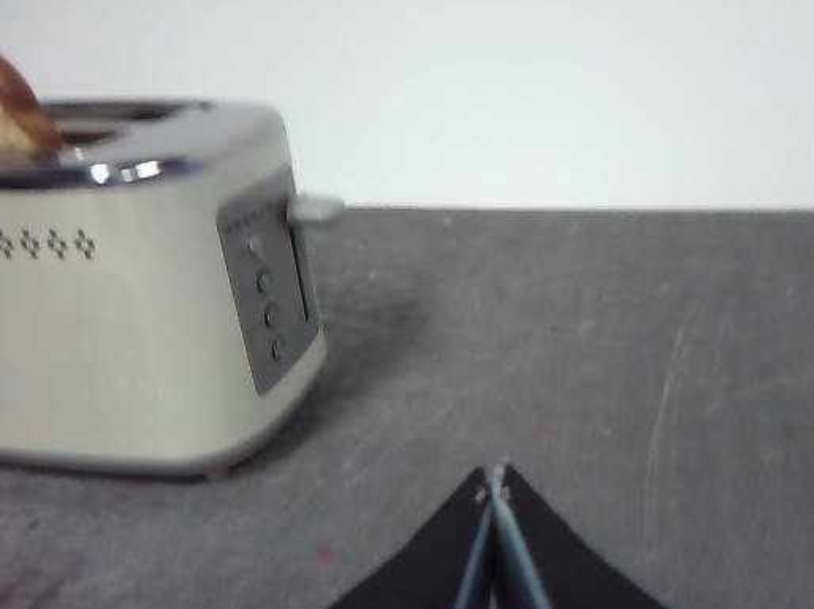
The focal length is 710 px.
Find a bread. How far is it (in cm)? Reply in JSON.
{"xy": [15, 124], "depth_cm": 33.5}
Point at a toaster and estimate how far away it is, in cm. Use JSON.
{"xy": [152, 334], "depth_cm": 34.2}
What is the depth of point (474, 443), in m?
0.421
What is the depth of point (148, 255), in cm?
32.4
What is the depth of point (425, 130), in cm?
76.4
